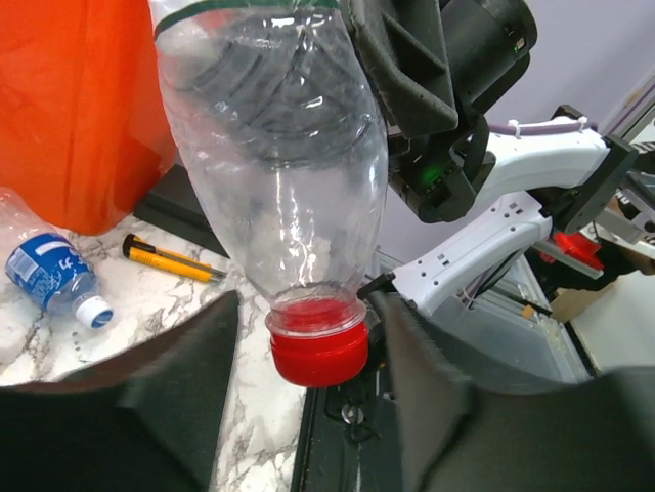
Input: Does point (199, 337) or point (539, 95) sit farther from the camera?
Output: Point (539, 95) is the more distant one.
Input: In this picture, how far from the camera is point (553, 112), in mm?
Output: 657 mm, roughly.
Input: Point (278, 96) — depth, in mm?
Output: It's 90 mm away.
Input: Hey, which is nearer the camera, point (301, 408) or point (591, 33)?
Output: Point (301, 408) is nearer.
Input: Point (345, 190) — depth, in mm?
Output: Depth: 105 mm.
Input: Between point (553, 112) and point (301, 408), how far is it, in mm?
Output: Around 608 mm.
